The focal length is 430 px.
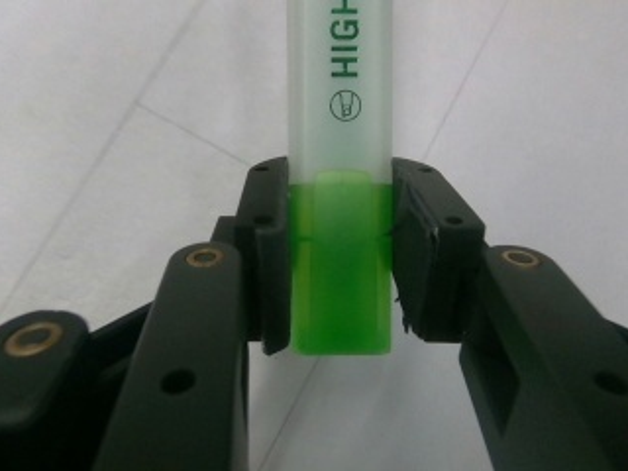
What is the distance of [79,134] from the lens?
0.14 metres

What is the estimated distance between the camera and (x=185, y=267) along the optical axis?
0.07 metres

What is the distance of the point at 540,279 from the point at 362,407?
2.92 inches

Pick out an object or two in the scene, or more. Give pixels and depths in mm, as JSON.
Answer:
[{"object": "highlighter", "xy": [342, 148], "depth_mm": 91}]

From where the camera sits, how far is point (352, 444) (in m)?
0.13

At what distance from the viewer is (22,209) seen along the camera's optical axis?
13.4 centimetres

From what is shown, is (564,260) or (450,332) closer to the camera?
(450,332)

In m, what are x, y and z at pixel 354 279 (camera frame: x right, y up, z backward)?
(0.008, -0.009, -0.091)

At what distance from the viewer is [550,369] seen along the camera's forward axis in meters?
0.06

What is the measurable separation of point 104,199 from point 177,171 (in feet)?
0.08

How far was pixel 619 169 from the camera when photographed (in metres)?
0.14

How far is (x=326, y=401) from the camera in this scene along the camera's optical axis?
12.8 centimetres

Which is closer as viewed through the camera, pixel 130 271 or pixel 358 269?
pixel 358 269

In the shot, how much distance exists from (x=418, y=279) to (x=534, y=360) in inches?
1.11

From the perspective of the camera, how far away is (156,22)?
0.469ft

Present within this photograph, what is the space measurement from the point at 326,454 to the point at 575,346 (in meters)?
0.09

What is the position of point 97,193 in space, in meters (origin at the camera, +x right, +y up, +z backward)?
(-0.069, 0.014, -0.135)
